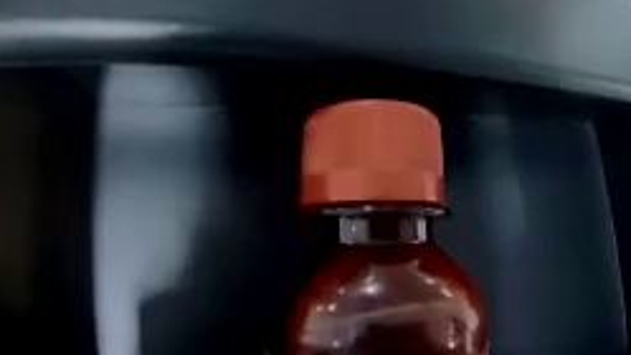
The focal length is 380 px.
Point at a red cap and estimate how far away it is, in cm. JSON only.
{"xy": [366, 153], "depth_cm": 9.0}
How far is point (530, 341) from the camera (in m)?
0.15
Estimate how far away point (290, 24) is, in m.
0.07
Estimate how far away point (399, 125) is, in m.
0.09
